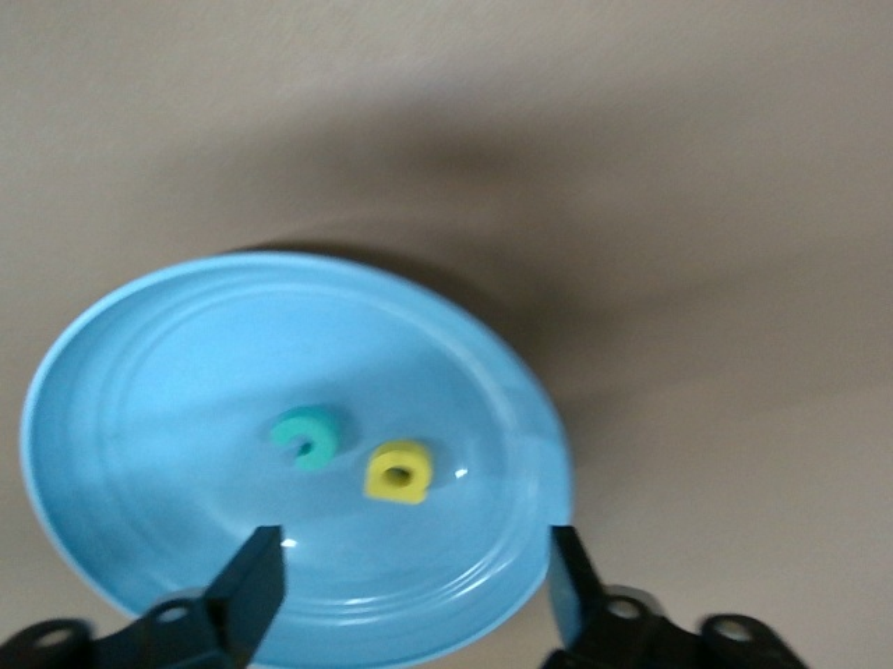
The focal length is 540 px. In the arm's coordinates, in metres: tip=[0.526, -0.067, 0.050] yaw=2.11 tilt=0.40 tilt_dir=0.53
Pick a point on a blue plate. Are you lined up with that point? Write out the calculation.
Blue plate: pixel (168, 361)
Where the gripper would land: (423, 441)
Error right in the image: about -0.090 m
Error up in the image: about 0.037 m
Image right, in the arm's axes = (cos(yaw), sin(yaw)) = (cos(2.11), sin(2.11)) = (-0.513, 0.858)
Image up, in the arm's axes = (-sin(yaw), cos(yaw)) = (-0.858, -0.513)
Move = error right * image right + error up * image up = -0.090 * (-0.513, 0.858) + 0.037 * (-0.858, -0.513) = (0.014, -0.096) m
New position = tip + move = (0.526, -0.067) + (0.014, -0.096) = (0.540, -0.163) m
Distance to move = sqrt(0.014^2 + (-0.096)^2) = 0.097 m
Lined up (within 0.02 m)? 0.097 >= 0.02, so no
